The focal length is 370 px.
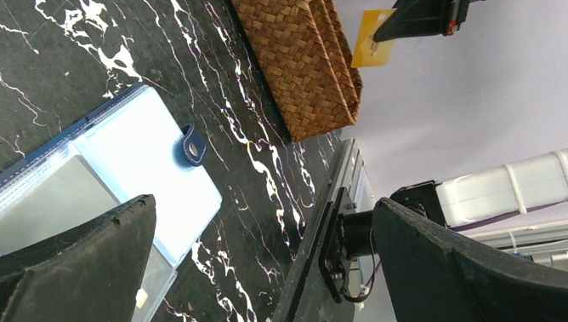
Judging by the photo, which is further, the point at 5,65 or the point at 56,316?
the point at 5,65

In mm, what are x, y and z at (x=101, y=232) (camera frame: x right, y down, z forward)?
(-51, 20, 101)

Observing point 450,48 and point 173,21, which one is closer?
point 173,21

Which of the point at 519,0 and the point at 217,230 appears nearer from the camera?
the point at 217,230

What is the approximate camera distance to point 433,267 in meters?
0.10

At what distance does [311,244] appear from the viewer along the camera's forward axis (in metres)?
0.45

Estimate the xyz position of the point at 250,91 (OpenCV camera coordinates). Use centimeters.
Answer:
(-3.7, -7.5, 39.9)

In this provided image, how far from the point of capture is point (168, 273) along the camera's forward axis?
210mm

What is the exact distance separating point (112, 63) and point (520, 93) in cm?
68.8

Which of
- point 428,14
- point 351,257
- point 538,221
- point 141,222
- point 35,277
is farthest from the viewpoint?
point 538,221

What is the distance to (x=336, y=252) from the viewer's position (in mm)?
495

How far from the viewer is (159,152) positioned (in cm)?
22.2

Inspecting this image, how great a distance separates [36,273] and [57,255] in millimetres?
12

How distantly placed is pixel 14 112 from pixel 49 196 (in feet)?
0.14

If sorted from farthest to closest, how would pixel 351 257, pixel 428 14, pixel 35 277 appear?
pixel 351 257 → pixel 428 14 → pixel 35 277

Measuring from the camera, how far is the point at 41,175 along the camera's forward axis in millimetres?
156

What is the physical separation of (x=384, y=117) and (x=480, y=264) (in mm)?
689

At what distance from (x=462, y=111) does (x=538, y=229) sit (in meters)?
0.28

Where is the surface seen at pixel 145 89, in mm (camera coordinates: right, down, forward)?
(-85, -44, 222)

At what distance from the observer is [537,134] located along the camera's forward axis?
0.69 meters

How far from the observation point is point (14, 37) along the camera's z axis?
0.17 m

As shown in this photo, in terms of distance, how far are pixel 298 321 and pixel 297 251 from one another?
7.1cm

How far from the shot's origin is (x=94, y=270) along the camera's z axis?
9.6 centimetres
